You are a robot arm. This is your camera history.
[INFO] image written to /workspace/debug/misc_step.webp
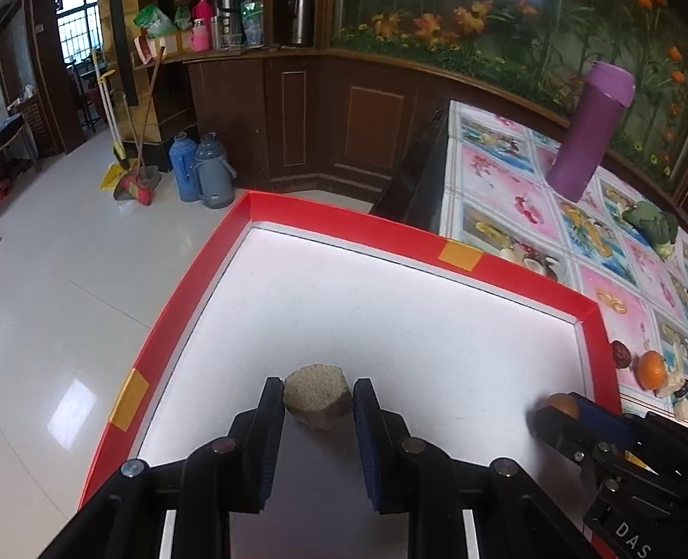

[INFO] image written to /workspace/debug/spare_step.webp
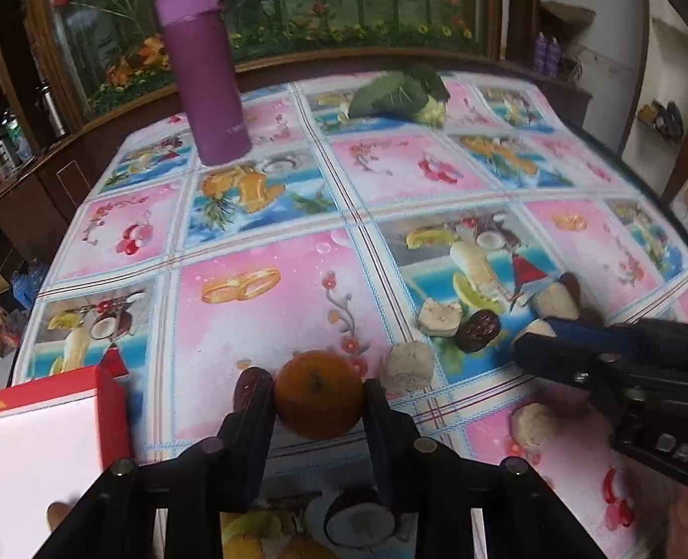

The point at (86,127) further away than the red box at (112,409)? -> yes
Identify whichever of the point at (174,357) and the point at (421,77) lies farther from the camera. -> point at (421,77)
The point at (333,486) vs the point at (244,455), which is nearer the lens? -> point at (244,455)
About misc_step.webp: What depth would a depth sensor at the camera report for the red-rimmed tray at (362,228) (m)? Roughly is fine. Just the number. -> 0.18
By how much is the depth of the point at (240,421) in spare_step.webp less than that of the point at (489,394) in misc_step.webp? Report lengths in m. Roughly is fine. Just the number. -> 0.06
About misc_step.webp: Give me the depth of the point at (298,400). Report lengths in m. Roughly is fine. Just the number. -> 0.11
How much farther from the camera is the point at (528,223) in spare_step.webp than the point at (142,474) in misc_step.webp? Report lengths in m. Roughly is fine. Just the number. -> 0.17
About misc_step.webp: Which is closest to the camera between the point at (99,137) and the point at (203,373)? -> point at (203,373)
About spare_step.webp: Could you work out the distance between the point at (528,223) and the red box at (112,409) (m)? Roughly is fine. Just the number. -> 0.32
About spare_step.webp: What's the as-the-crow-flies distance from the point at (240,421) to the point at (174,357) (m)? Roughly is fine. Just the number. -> 0.10
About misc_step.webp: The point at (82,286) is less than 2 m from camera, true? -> yes
